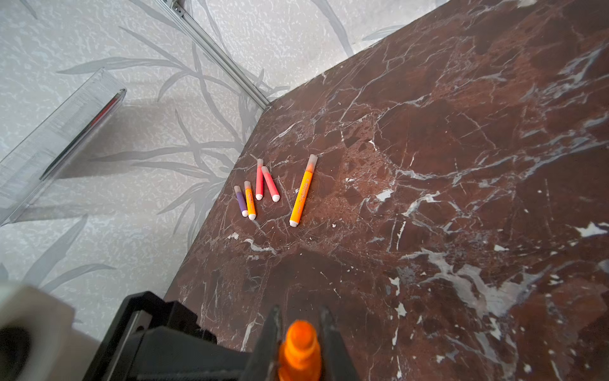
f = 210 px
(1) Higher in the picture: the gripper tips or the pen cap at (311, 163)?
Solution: the pen cap at (311, 163)
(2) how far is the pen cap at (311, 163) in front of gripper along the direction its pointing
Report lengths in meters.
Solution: 0.317
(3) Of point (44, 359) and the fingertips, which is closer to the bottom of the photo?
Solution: point (44, 359)
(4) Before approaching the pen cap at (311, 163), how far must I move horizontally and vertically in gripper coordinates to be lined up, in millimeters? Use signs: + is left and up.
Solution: [-33, -47]
